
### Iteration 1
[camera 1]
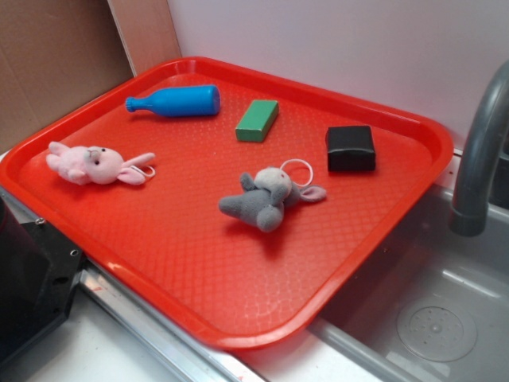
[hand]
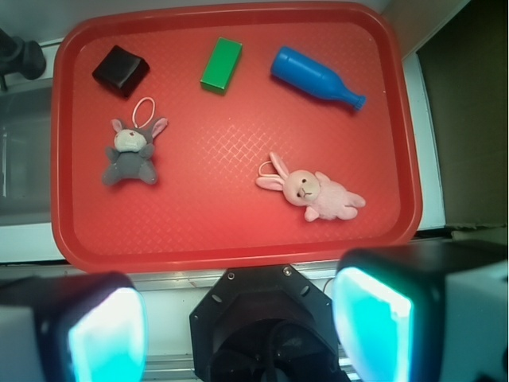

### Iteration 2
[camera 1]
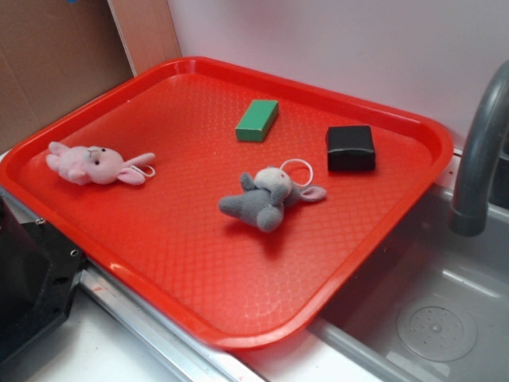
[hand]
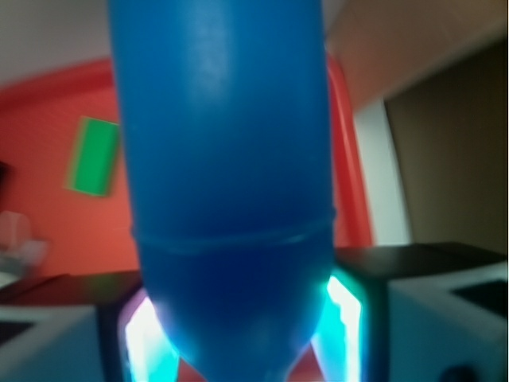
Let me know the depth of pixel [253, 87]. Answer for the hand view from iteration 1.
Looks like 0.314 m.
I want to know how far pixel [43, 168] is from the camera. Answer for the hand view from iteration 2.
It's about 0.226 m away.
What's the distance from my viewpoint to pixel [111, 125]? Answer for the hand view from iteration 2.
I'd say 0.219 m.
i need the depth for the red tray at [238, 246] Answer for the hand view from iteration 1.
Estimated at 0.297 m.
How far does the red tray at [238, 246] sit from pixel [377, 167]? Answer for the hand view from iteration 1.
It's about 0.189 m.
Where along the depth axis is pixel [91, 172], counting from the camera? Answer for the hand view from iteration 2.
Roughly 0.217 m from the viewpoint.
